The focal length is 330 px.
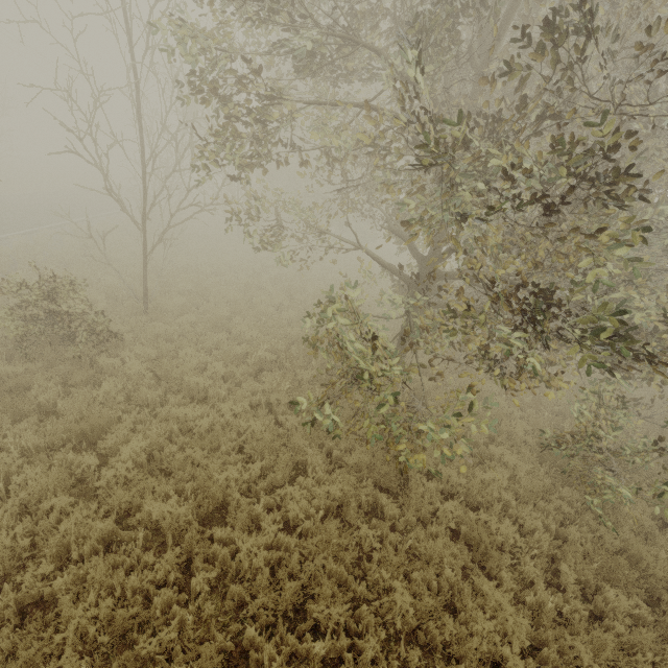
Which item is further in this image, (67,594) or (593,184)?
(67,594)

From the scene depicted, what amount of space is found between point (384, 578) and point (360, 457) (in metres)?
2.23

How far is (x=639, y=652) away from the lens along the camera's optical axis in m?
4.55

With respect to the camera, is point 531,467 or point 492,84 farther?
point 531,467

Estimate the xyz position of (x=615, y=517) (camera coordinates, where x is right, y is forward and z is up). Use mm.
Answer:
(5642, 6699, -3674)

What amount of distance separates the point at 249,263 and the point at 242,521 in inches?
631

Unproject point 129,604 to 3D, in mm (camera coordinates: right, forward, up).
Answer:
(-2692, 4406, -3573)

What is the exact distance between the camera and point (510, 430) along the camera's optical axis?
28.2 ft

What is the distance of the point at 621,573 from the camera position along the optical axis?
5.51 meters

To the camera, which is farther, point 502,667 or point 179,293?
point 179,293

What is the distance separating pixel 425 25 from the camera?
5.48 m

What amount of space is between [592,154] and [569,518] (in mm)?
7061

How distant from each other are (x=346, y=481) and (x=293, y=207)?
281 inches

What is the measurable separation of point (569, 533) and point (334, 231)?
98.0 feet

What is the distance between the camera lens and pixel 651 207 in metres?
6.36

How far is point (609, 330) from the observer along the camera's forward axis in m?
3.61

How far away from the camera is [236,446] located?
22.7ft

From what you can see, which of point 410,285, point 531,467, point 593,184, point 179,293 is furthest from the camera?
point 179,293

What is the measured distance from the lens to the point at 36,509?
204 inches

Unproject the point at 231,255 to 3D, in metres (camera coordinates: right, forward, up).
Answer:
(-5.87, 19.06, 4.50)

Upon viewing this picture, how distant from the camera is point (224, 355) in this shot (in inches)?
363

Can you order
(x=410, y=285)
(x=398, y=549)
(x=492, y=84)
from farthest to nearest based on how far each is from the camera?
(x=410, y=285)
(x=398, y=549)
(x=492, y=84)
